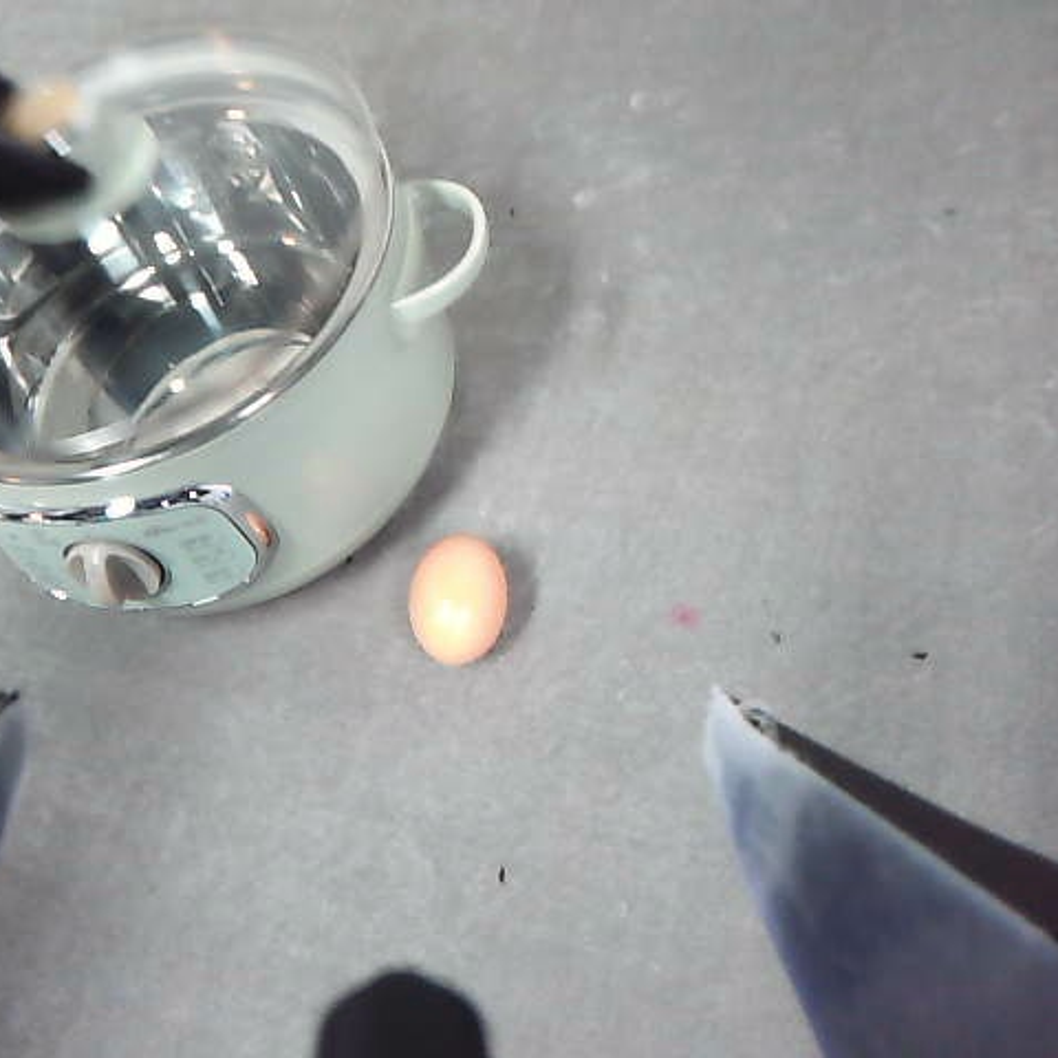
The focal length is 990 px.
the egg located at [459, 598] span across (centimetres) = 4
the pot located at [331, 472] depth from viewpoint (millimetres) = 411
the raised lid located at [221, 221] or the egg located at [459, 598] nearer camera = egg
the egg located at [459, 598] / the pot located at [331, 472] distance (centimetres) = 7
